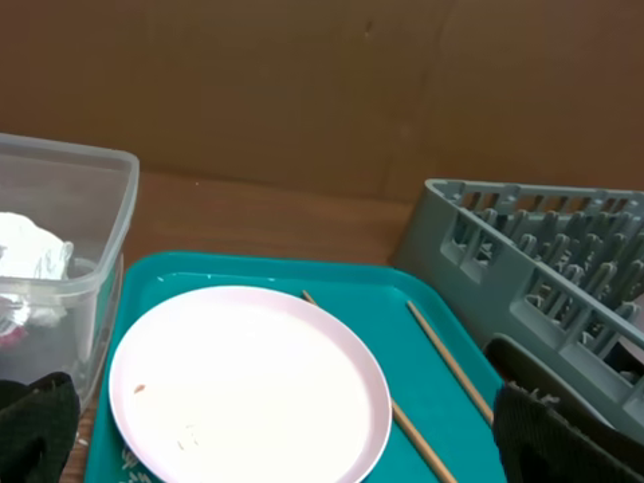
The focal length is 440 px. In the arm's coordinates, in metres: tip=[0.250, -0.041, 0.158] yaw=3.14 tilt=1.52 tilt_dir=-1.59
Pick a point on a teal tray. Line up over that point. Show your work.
Teal tray: pixel (362, 293)
Going straight down, the gripper lands: below the picture
Gap right in the picture ≈ 0.117 m
Gap up in the picture ≈ 0.293 m
Picture right, in the arm's axes = (cos(yaw), sin(yaw)) = (cos(3.14), sin(3.14)) = (-1.000, 0.002)
Picture up, in the arm's axes = (-sin(yaw), cos(yaw)) = (-0.002, -1.000)
Move = gap right * picture right + gap up * picture up = 0.117 * (-1.000, 0.002) + 0.293 * (-0.002, -1.000) = (-0.118, -0.293) m
Target = tip + move = (0.250, -0.041) + (-0.118, -0.293) = (0.132, -0.334) m
Length of the move = sqrt((-0.118)^2 + (-0.293)^2) = 0.316 m
Lined up already (within 0.02 m)? 0.316 >= 0.02, so no
